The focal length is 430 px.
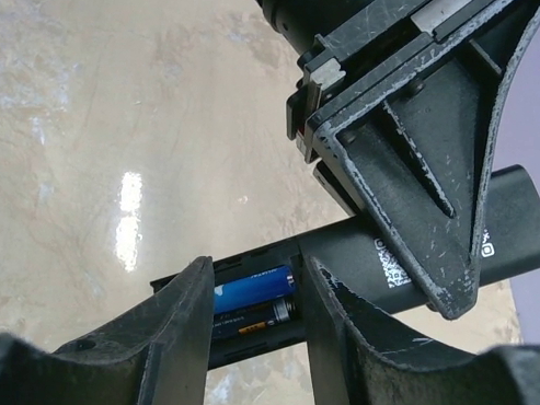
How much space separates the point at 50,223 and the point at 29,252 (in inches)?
1.18

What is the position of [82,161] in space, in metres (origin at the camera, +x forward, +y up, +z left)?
(0.399, 0.038, 0.175)

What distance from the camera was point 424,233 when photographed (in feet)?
0.489

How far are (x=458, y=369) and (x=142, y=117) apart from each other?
0.446 metres

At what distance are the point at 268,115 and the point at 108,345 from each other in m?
0.477

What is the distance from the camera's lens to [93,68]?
1.438 feet

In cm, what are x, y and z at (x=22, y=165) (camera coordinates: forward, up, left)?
(37.2, 3.2, 21.8)

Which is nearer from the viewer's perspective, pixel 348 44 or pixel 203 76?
pixel 348 44

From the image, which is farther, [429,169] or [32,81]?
[32,81]

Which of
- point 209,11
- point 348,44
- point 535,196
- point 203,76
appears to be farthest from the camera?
point 209,11

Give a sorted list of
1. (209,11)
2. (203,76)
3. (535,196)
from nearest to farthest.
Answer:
(535,196)
(203,76)
(209,11)

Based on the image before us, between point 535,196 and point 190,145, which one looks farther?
point 190,145

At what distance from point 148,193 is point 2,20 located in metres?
0.218

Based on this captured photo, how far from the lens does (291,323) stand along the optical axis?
0.519ft

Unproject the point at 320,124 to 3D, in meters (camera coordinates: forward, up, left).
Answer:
(0.139, 0.025, -0.016)

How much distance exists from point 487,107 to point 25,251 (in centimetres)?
35.0

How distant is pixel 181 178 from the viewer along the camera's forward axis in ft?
1.450

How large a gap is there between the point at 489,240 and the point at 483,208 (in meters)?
0.014

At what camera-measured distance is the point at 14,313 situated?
1.083ft

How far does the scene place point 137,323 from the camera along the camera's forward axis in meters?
0.086

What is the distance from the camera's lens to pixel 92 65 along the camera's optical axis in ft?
1.441

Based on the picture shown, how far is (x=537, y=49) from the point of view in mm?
670

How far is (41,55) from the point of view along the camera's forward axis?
417 mm
